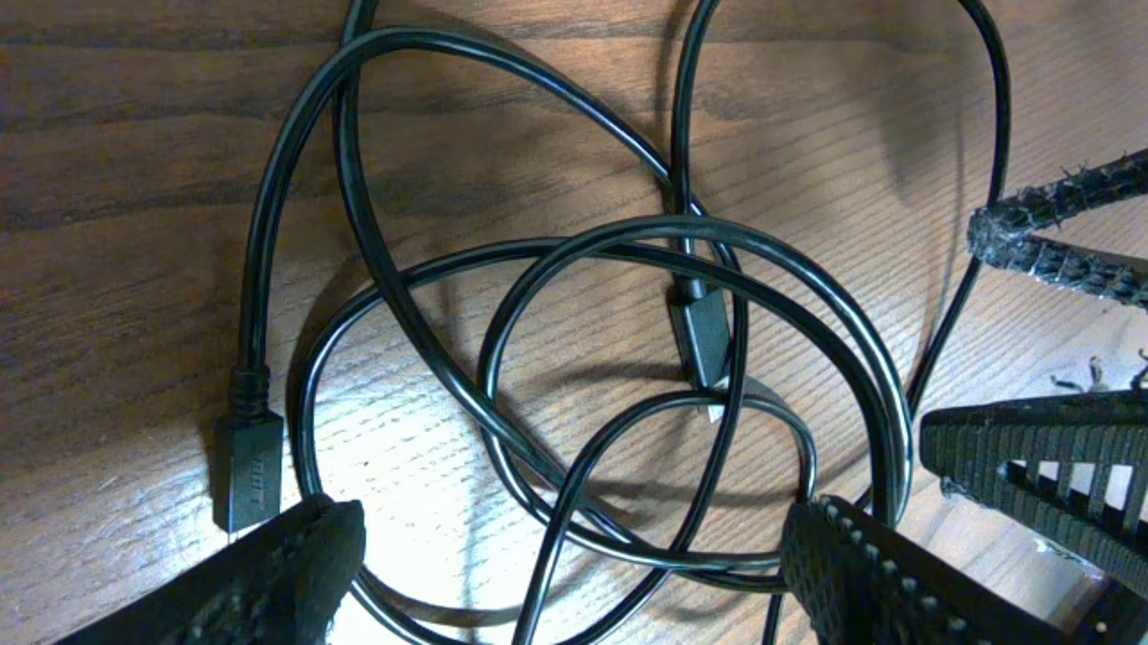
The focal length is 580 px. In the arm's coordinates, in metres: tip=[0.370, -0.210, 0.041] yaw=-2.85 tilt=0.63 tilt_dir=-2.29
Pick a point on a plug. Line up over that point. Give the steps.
Plug: at (248, 430)
Going straight down, the gripper lands at: (460, 439)
Error right in the picture: about -0.044 m
Error up in the picture: about 0.011 m
Picture right, in the arm's axes = (cos(yaw), sin(yaw)) = (cos(-2.85), sin(-2.85)) = (-0.958, -0.287)
Picture up, in the arm's axes = (-sin(yaw), cos(yaw)) = (0.287, -0.958)
Move = error right * picture right + error up * picture up = -0.044 * (-0.958, -0.287) + 0.011 * (0.287, -0.958) = (0.045, 0.002) m
Goal = tip + move = (0.370, -0.210) + (0.045, 0.002) = (0.415, -0.208) m
Length of the move = sqrt(0.045^2 + 0.002^2) = 0.045 m
Lined up already (within 0.02 m)? 0.045 >= 0.02, so no
